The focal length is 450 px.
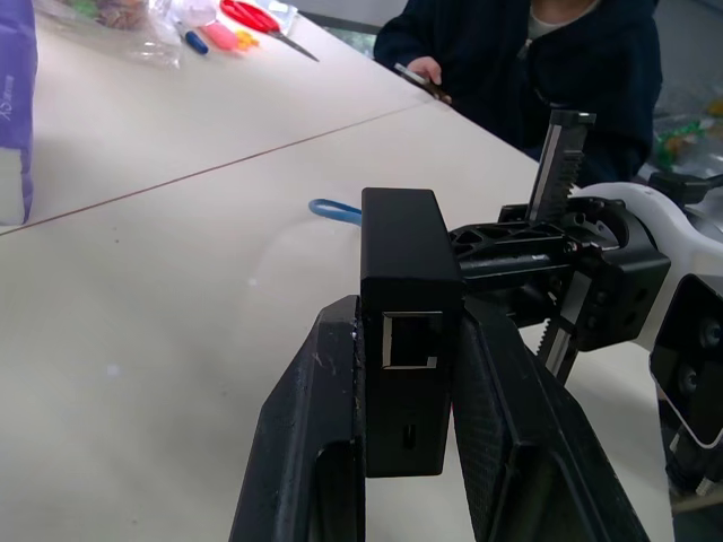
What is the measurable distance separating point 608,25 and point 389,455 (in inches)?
37.05

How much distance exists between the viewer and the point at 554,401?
0.065 meters

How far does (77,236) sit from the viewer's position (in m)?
0.243

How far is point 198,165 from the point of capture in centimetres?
33.3

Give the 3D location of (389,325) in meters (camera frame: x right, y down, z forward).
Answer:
(0.006, 0.010, 0.088)

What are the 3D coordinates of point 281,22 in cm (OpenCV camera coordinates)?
(-11.7, -38.0, 66.9)

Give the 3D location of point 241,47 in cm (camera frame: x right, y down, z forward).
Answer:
(-14.2, -27.2, 53.4)

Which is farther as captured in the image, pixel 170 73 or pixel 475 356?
pixel 170 73

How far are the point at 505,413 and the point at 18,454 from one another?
178 mm

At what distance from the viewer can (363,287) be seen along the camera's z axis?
0.282 feet

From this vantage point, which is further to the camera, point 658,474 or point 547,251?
point 658,474

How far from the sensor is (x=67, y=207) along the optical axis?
25.5 centimetres

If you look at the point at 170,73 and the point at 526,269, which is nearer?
the point at 526,269

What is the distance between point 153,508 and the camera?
165 millimetres

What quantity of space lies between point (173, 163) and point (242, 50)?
0.924ft

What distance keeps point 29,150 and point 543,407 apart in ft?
0.808

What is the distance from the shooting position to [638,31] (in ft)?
2.553

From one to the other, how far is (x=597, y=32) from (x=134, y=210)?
0.857 metres

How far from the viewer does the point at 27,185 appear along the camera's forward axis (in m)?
0.221

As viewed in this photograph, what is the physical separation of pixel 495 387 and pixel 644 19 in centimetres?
97.9

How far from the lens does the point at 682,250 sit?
5.36 inches

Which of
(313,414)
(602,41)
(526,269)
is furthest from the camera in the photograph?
(602,41)

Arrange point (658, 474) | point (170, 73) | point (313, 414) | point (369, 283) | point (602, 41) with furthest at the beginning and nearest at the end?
point (602, 41) → point (170, 73) → point (658, 474) → point (369, 283) → point (313, 414)
